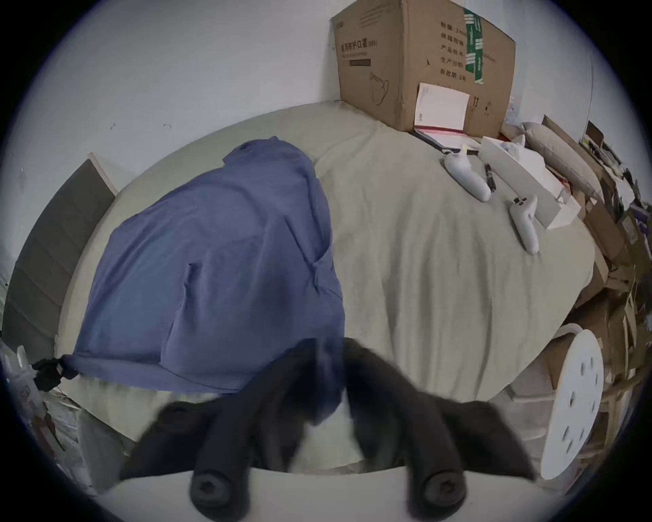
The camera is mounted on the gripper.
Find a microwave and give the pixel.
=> I don't see the microwave anywhere in the frame.
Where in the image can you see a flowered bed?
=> I can't see the flowered bed here.
Estimate the distance from the camera to the green-sheeted bed at (423,265). Reply in plain English.
=> 20.8 cm or so.
How far does the spot at (228,142) lie from the point of view of this shot? Reply in plain English.
=> The camera is 54.0 cm from the spot at (228,142).
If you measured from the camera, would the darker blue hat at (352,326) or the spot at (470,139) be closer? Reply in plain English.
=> There isn't a darker blue hat in this view.
